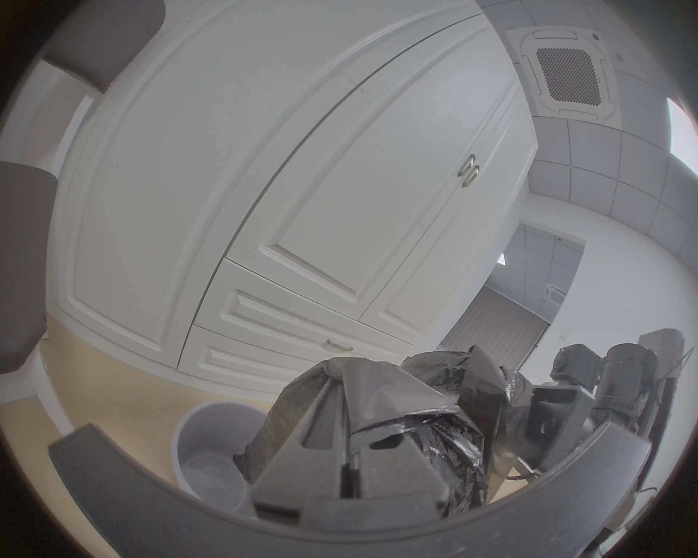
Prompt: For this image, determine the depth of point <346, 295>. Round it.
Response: 50 centimeters

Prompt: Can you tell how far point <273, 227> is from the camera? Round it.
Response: 35 centimeters

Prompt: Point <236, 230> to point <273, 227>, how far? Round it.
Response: 7 centimeters

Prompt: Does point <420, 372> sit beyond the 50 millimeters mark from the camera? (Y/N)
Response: Y

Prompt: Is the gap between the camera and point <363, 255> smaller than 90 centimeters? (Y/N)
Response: Y

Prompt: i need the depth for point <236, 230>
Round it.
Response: 32 centimeters

